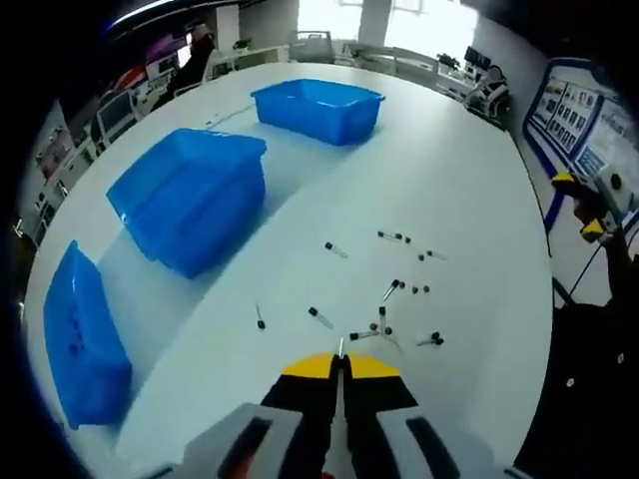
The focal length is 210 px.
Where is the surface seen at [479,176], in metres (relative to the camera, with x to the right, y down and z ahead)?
(0.220, -0.127, 0.244)

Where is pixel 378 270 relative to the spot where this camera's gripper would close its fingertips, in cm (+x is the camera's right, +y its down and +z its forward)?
(3.6, -4.2, 3.1)

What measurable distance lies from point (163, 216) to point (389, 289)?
0.760ft

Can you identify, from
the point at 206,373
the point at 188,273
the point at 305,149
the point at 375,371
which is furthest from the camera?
the point at 305,149

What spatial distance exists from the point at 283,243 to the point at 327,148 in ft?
0.477

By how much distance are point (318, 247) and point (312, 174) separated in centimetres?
9.0

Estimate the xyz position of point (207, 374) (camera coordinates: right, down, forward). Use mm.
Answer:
(-86, 78, 108)

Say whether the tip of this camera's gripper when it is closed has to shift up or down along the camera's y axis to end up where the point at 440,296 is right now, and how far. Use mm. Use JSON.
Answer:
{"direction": "up", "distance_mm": 21}

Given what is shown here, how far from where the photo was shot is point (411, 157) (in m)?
0.238

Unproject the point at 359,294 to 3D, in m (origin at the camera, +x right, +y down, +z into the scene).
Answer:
(0.018, 0.025, 0.146)

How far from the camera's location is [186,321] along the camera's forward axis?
0.123m

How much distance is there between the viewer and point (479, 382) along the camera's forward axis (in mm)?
114

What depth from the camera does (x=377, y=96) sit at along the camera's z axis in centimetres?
23.2

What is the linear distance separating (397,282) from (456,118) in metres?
0.522

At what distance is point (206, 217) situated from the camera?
4.91 inches

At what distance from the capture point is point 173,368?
0.104 m

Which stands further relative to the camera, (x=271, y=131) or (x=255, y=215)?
(x=271, y=131)

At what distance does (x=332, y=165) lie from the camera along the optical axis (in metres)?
0.213

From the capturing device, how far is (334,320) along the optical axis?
135 millimetres

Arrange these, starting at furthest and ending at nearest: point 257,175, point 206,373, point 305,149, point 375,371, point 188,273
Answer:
point 305,149 > point 257,175 > point 188,273 > point 206,373 > point 375,371

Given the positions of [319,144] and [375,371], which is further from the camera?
[319,144]

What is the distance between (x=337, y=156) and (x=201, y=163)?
6.41 inches

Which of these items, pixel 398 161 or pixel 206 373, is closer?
pixel 206 373

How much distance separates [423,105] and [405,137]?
0.259 metres

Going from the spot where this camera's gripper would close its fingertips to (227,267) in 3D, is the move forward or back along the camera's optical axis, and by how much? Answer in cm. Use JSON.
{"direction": "forward", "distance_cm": 2.3}

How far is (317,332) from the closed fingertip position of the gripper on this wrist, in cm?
1.1

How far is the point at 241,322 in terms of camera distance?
0.129 meters
